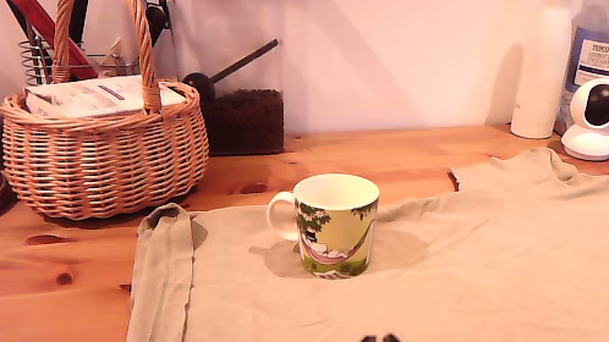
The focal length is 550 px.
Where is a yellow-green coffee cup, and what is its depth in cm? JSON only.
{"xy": [335, 224], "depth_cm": 50.0}
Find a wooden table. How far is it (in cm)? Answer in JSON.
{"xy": [34, 298], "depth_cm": 49.1}
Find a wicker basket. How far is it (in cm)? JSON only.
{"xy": [107, 139], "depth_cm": 56.6}
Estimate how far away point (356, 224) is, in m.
0.506
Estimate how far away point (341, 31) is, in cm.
86.2
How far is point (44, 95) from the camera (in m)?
0.568
